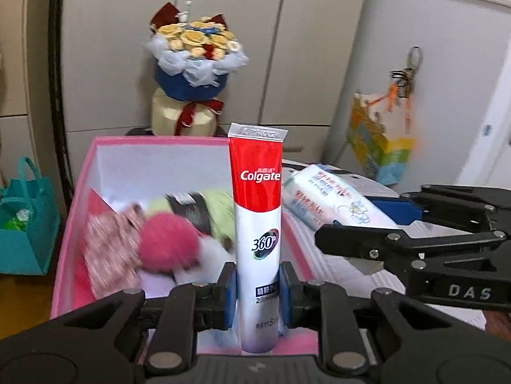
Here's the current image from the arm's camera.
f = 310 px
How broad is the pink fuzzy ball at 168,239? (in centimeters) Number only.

5.6

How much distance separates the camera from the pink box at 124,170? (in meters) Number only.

0.399

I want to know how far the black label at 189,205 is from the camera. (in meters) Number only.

0.349

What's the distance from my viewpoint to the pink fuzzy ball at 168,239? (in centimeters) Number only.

27.7

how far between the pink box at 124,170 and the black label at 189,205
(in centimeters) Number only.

12.3

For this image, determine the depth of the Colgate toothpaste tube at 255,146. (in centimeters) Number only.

13.8

